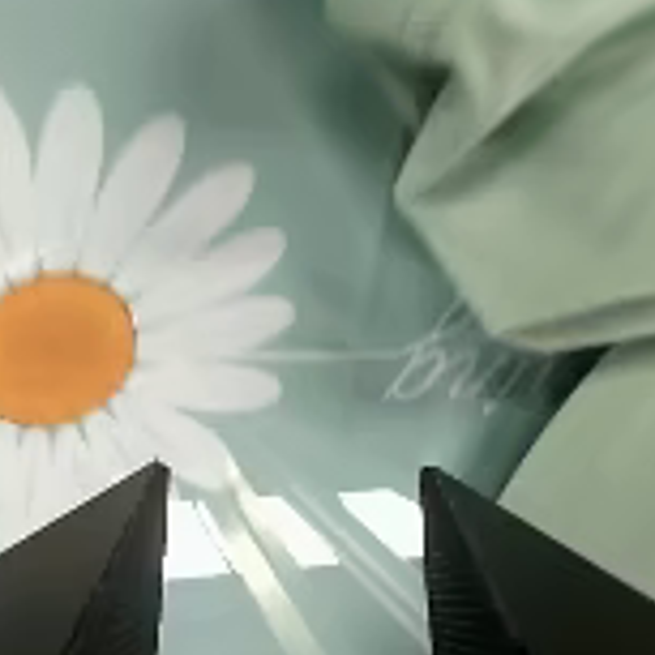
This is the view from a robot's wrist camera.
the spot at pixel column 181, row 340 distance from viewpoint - 249 mm
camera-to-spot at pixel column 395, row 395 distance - 286 mm
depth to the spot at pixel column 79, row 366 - 238 mm
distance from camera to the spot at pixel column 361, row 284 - 272 mm
